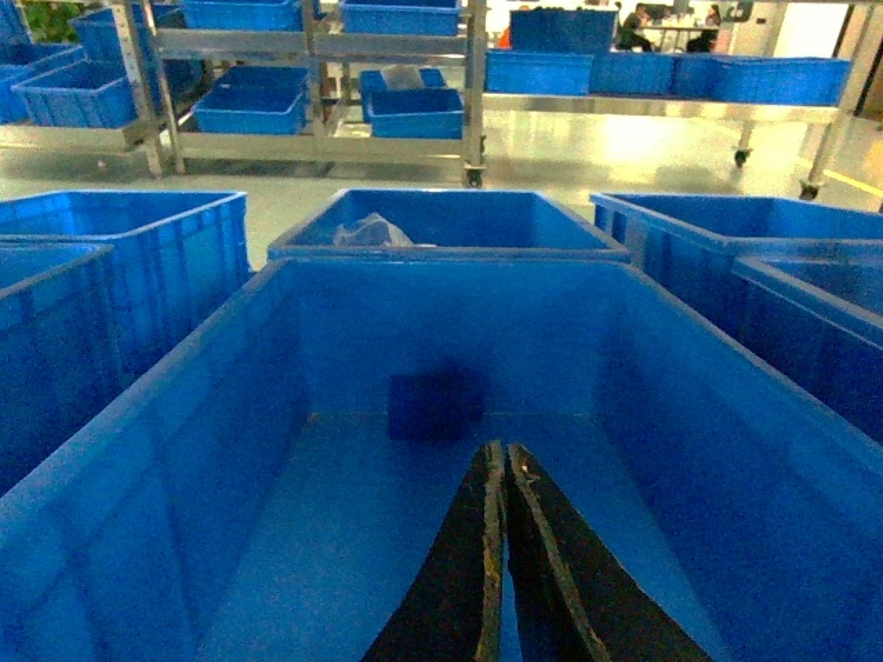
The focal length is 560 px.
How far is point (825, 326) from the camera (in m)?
0.410
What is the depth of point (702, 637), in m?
0.324
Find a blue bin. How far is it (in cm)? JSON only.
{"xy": [519, 233], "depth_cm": 96.8}
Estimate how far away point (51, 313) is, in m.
0.446
